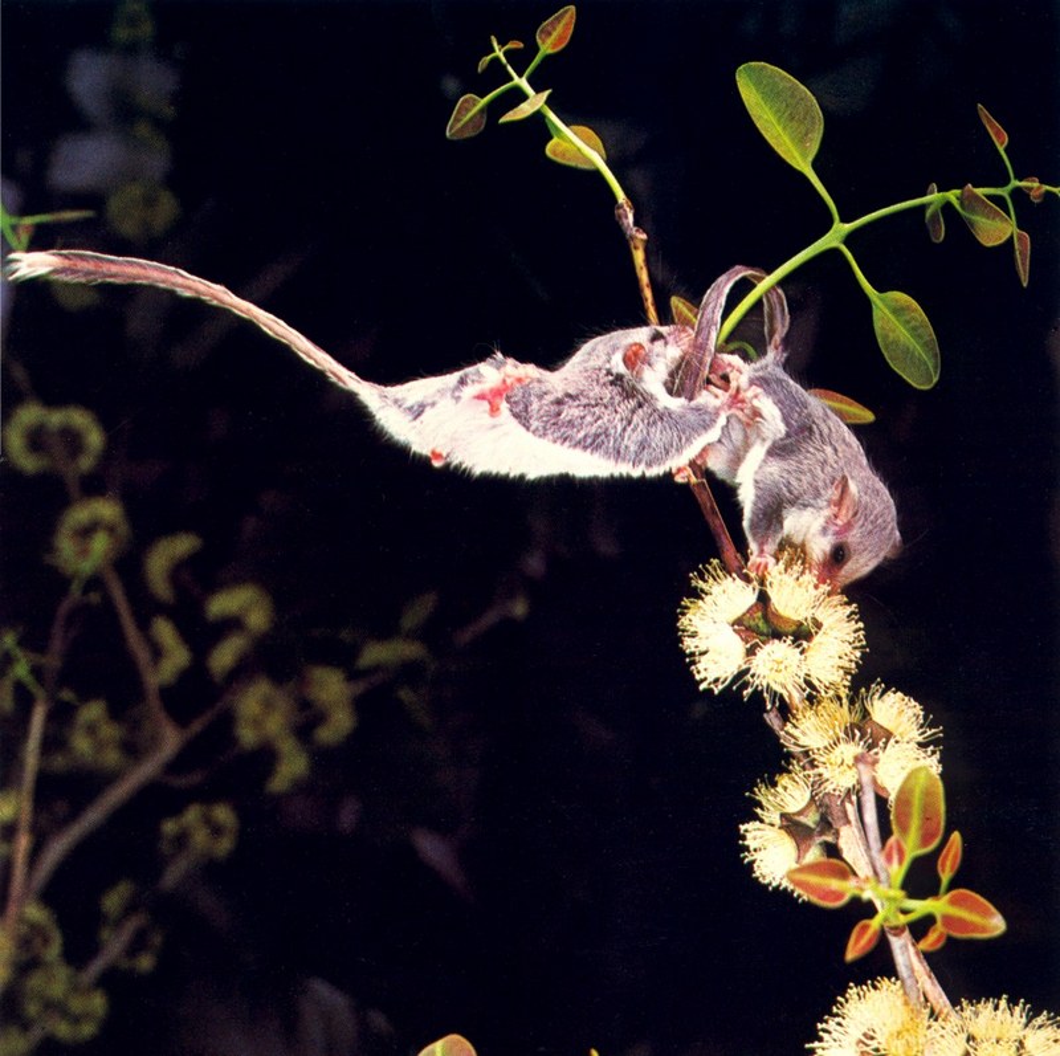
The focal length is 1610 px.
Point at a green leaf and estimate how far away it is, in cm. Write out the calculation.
Location: (782, 111)
Endpoints: (749, 62), (812, 164)
Span in the image = √((812 - 749)² + (164 - 62)²) = 120 px
Physical span ≈ 2.5 cm
Depth = focal length · physical span / span in the image = 1610 · 2.5 / 120 = 33.5 cm
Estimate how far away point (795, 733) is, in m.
0.327
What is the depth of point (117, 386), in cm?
33.6
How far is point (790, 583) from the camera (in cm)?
32.1
